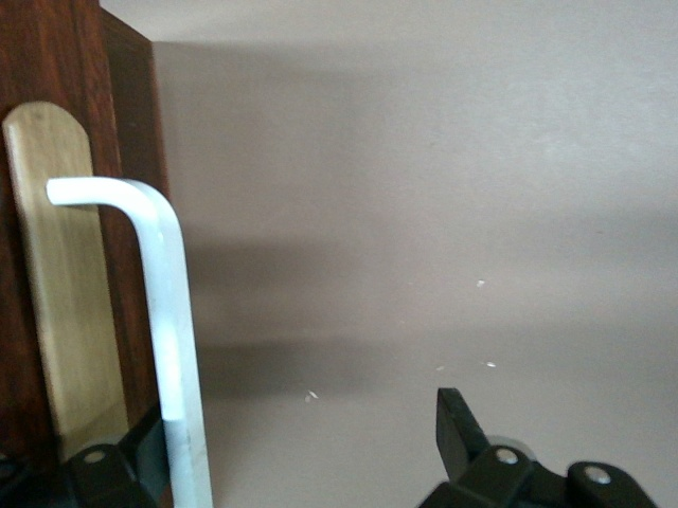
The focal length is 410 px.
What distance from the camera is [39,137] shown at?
120mm

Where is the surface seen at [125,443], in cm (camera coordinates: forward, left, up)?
(11.5, 6.1, -5.3)

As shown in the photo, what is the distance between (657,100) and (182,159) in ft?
0.931

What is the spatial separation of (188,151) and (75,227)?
147 millimetres

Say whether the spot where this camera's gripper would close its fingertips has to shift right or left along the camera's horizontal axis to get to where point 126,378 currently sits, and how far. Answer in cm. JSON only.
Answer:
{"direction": "left", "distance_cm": 7.0}

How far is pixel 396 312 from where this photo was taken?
26.5cm

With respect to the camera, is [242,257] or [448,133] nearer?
[448,133]

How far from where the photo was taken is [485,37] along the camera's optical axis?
0.768 ft

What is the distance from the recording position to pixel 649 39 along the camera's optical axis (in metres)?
0.226

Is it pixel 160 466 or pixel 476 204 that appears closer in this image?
pixel 160 466

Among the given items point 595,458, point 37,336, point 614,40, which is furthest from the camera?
point 595,458

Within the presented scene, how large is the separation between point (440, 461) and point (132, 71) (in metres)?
0.313

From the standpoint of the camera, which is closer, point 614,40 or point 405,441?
point 614,40

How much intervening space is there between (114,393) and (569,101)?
267mm

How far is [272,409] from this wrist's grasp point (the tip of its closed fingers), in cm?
13.3

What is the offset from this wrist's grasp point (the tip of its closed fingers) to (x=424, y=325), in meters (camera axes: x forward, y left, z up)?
(0.100, -0.063, 0.019)

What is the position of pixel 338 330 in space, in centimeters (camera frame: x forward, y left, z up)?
(27.1, 0.3, -4.8)

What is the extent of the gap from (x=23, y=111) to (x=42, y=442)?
0.097 metres

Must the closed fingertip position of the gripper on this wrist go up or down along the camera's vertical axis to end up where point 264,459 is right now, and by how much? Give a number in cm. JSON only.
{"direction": "down", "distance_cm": 8.2}

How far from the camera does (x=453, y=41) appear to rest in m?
0.236

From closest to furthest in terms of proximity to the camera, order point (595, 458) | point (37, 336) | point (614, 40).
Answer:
1. point (37, 336)
2. point (614, 40)
3. point (595, 458)

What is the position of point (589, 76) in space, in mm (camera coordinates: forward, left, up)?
(232, -141, 104)

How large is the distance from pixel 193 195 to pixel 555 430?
0.282 metres

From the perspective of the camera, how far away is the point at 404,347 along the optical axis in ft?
0.881

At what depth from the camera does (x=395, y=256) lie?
0.851 ft

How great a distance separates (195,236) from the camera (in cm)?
27.0

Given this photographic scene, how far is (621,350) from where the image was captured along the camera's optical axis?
25.4 cm
